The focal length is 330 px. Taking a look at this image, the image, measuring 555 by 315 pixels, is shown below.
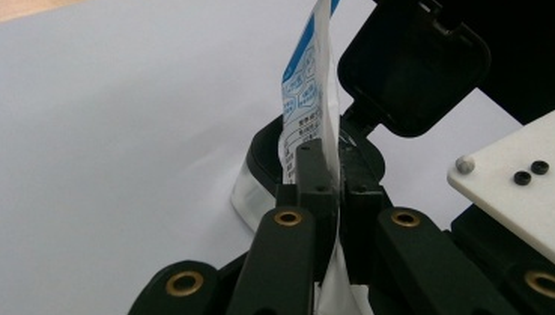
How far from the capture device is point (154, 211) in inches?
9.31

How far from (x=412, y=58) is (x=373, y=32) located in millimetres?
29

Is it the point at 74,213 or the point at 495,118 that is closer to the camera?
the point at 74,213

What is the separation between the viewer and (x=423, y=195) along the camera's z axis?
0.315m

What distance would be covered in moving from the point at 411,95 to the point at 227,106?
0.165 metres

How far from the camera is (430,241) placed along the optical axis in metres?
0.065

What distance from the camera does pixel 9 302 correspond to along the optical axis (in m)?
0.189

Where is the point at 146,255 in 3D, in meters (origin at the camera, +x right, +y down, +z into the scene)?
(-0.087, 0.065, 0.220)

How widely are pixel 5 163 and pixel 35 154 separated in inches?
0.67

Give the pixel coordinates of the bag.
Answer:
[310,79]

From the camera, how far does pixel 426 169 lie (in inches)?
13.13

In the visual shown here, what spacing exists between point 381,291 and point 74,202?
22.1 cm

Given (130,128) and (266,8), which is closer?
(130,128)

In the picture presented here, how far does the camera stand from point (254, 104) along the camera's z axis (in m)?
0.312

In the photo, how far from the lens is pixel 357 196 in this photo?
83 mm

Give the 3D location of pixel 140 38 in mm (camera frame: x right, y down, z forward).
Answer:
(-129, -112, 315)

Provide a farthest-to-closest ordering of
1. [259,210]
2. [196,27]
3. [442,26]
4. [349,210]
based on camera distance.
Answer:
1. [196,27]
2. [259,210]
3. [442,26]
4. [349,210]

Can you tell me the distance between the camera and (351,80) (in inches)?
8.59
